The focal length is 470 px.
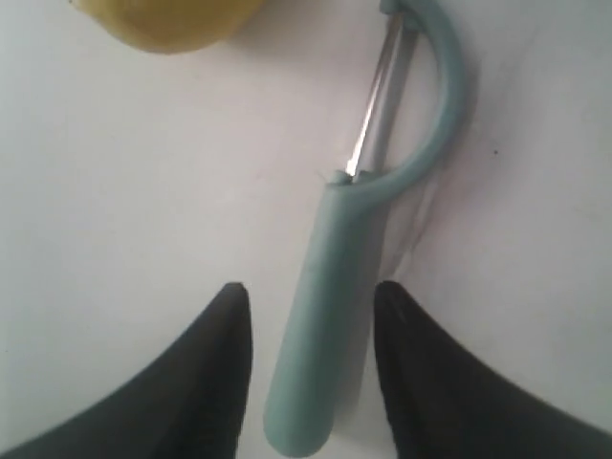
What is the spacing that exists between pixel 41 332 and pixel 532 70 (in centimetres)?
21.1

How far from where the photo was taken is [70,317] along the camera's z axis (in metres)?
0.197

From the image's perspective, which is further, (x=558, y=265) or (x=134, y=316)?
(x=134, y=316)

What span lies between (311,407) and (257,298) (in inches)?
1.64

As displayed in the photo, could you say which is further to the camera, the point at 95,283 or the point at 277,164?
the point at 95,283

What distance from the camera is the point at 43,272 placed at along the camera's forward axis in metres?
0.197

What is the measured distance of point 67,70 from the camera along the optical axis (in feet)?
0.591

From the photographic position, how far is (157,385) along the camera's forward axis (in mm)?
75

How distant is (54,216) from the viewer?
0.191 metres

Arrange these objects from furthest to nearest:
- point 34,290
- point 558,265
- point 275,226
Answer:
point 34,290
point 275,226
point 558,265

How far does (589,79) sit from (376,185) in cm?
6.8

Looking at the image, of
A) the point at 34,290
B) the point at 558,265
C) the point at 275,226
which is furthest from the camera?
the point at 34,290

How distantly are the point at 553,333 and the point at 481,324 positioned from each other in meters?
0.021

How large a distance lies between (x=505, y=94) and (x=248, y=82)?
8.3cm

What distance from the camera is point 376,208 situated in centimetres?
15.4

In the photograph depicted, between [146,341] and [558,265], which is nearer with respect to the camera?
[558,265]

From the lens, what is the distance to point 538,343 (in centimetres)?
15.2

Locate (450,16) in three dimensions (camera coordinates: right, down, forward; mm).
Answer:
(44, -57, 142)

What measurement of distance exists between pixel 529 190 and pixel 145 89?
0.136 m

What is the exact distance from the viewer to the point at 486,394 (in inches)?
2.76

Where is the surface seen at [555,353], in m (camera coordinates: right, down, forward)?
(0.079, 0.046, 0.151)

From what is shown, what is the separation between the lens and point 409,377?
0.277ft

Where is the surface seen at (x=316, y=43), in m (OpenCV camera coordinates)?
(0.004, -0.054, 0.156)
